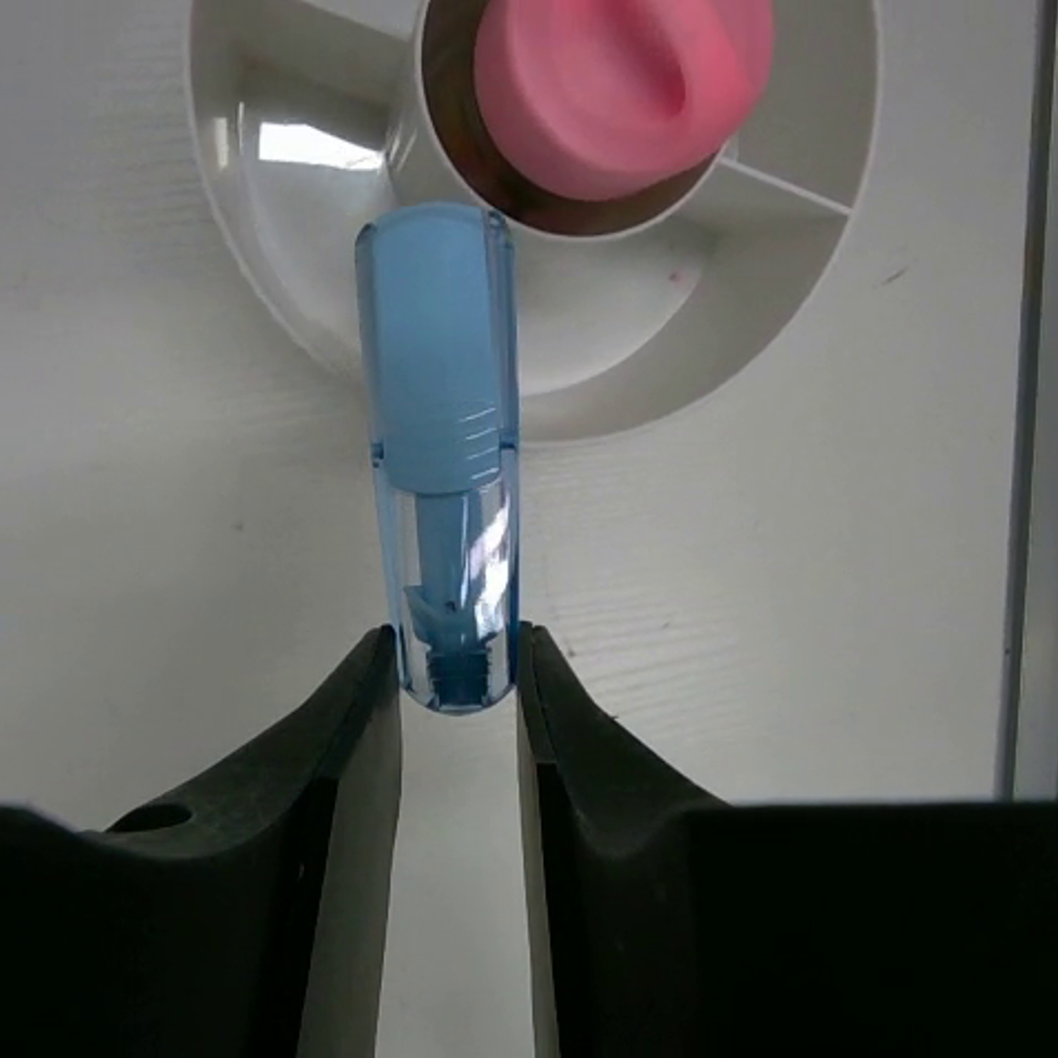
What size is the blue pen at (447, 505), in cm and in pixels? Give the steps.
True span ≈ 8.3 cm
Endpoints: (431, 204), (459, 714)
Span in the image = √((459 - 431)² + (714 - 204)²) = 511 px
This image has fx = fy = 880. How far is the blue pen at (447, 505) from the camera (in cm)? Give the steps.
Distance = focal length · true span / span in the image = 880 · 8.3 / 511 = 14.3 cm
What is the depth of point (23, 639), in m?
0.28
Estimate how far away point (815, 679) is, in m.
0.34
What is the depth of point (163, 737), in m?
0.30
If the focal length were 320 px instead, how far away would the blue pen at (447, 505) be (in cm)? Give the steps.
Distance = focal length · true span / span in the image = 320 · 8.3 / 511 = 5.2 cm
